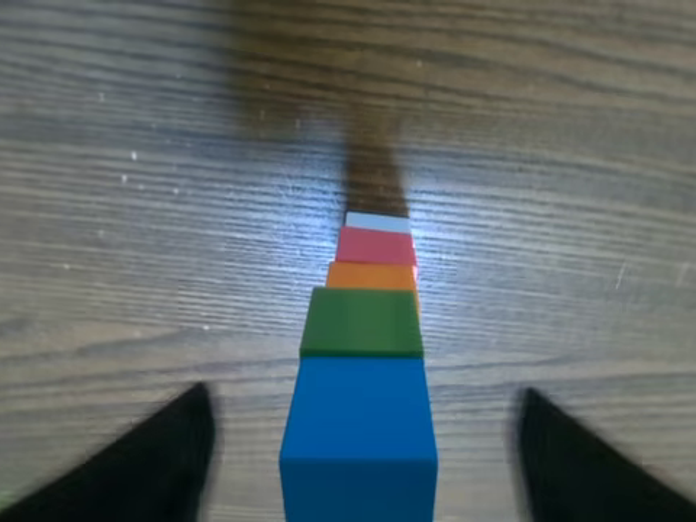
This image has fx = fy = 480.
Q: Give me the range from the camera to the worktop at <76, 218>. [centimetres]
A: about 20.0 cm
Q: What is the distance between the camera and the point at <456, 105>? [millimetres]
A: about 175 mm
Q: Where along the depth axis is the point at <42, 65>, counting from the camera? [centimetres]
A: about 17.6 cm
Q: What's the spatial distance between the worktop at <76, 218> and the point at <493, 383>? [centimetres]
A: about 20.2 cm
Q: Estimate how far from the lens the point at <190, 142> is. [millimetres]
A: about 186 mm
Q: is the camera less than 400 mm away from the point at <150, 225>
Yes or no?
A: yes
